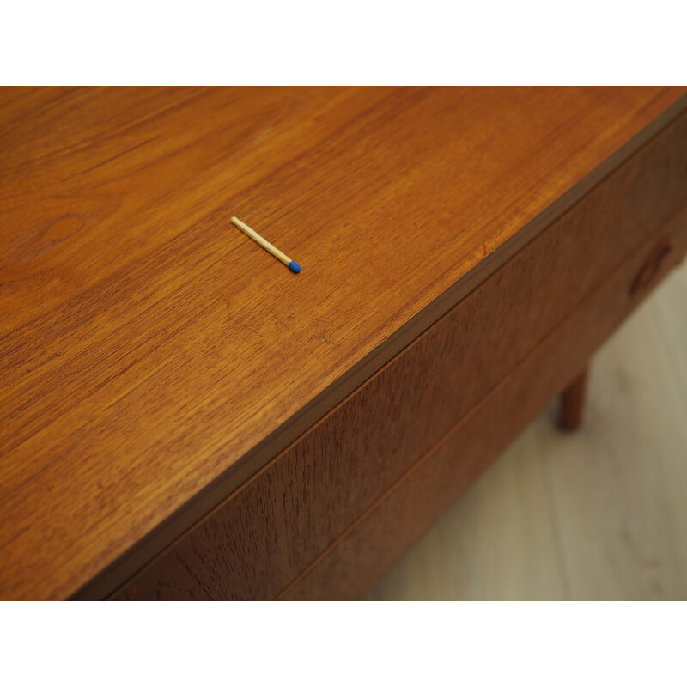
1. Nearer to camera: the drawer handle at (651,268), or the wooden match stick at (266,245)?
the wooden match stick
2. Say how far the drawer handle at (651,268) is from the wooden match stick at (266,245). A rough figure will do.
They're about 36cm apart.
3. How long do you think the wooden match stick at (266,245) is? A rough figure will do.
That's around 5cm.
